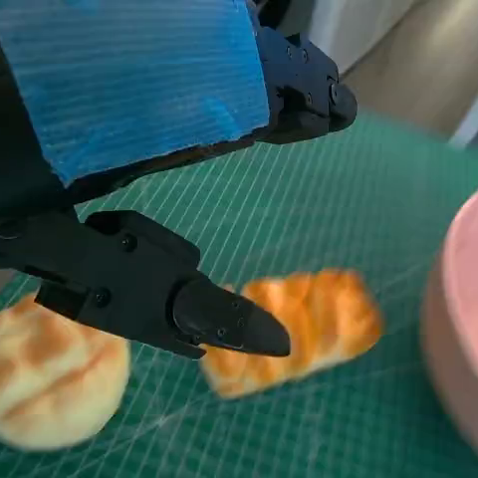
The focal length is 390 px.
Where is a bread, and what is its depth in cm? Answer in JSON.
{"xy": [327, 311], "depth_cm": 21.8}
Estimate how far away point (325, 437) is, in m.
0.227
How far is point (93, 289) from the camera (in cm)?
7.7
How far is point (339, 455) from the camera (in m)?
0.223
